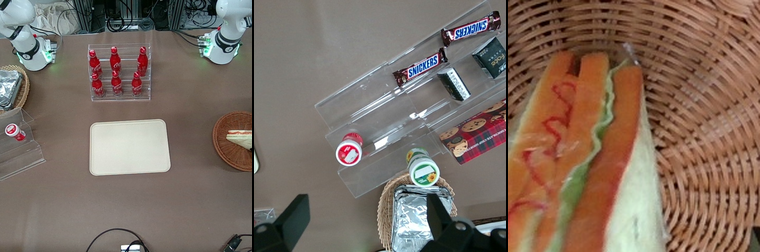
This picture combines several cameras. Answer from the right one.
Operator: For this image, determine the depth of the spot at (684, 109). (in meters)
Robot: 0.240 m
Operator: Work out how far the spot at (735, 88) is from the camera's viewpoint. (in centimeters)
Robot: 23.6 cm
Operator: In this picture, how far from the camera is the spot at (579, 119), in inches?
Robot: 7.7 in
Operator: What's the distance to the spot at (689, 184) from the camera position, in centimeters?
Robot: 25.4 cm
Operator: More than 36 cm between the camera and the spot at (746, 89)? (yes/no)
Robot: no
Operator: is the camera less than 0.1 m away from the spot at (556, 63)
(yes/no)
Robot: no
